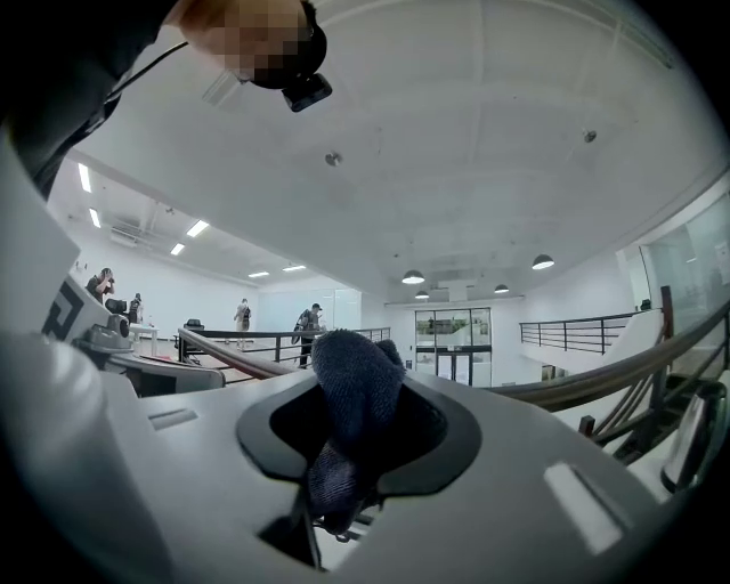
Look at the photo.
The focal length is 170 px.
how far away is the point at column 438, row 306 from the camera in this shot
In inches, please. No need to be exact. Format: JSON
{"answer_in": 273}
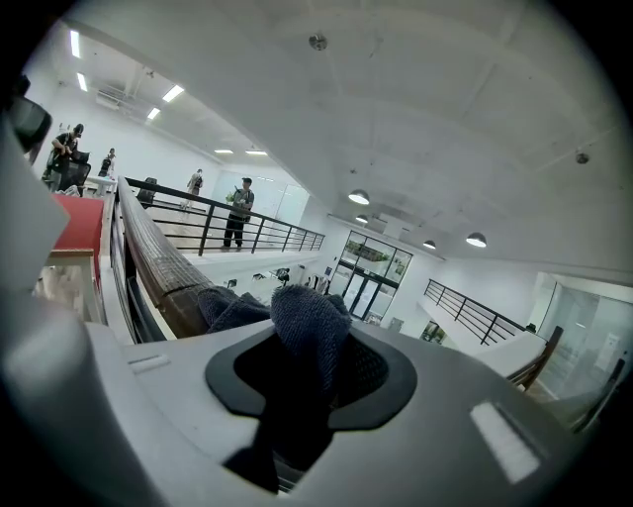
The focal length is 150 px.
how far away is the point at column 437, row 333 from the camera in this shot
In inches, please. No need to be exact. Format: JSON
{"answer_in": 238}
